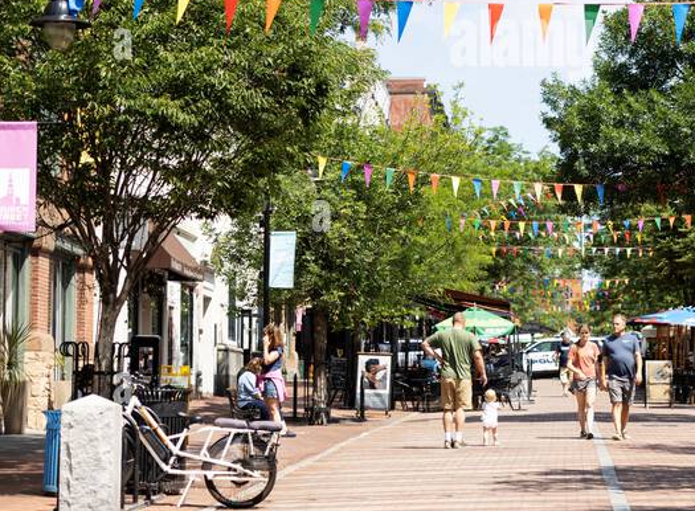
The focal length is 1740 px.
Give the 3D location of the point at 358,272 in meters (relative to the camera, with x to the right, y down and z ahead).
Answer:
(0.26, 0.38, 41.20)

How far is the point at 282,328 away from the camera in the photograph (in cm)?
4841

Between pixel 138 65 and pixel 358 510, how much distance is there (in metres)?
5.87

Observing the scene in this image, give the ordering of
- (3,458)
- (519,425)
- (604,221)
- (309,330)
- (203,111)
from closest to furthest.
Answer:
(203,111) < (3,458) < (519,425) < (604,221) < (309,330)

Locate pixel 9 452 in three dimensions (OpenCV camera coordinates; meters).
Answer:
(-5.00, 2.90, 26.99)

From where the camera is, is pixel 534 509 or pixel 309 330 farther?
pixel 309 330

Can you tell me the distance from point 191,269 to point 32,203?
95.1 feet

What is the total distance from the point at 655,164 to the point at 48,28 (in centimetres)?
2548

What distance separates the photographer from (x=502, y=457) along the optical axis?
2516 centimetres

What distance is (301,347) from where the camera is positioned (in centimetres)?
5996

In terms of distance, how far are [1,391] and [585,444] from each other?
410 inches

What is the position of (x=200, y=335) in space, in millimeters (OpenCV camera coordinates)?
(-4442, 2410, 54266)

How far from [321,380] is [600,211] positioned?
29.0 feet

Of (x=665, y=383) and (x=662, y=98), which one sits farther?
(x=665, y=383)

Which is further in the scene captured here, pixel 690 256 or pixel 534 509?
pixel 690 256

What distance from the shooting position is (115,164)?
21.7 metres

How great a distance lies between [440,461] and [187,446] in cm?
433

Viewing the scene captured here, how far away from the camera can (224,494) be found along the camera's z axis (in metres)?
18.4

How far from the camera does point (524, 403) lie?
51665 millimetres

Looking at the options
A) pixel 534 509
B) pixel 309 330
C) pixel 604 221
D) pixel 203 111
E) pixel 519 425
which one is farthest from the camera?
pixel 309 330

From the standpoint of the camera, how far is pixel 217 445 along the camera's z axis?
19.2 m

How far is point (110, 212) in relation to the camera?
21.7 m

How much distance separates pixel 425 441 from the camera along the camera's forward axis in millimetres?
30427
